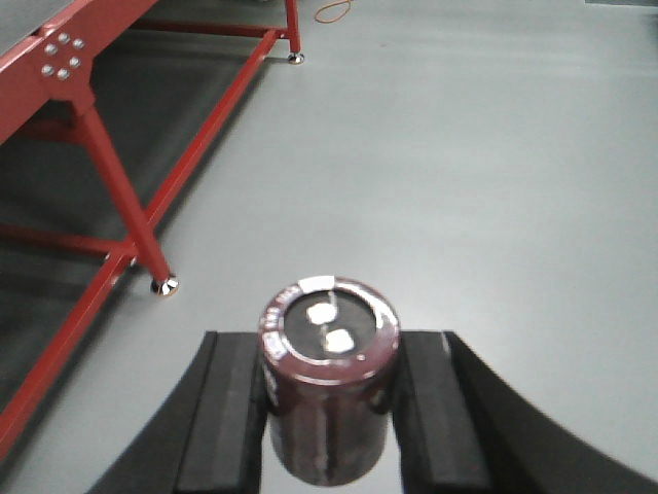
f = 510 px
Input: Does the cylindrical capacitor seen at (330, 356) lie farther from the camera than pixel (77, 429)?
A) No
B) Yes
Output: A) No
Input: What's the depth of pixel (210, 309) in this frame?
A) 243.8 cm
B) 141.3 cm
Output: B) 141.3 cm
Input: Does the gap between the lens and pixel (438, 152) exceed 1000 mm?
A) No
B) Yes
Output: B) Yes
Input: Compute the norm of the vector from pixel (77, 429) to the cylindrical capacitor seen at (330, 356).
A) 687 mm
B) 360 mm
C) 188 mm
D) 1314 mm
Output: D) 1314 mm
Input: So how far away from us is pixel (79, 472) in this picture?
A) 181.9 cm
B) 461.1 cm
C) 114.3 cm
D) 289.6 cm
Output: C) 114.3 cm
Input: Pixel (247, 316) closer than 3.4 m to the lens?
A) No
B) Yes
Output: B) Yes
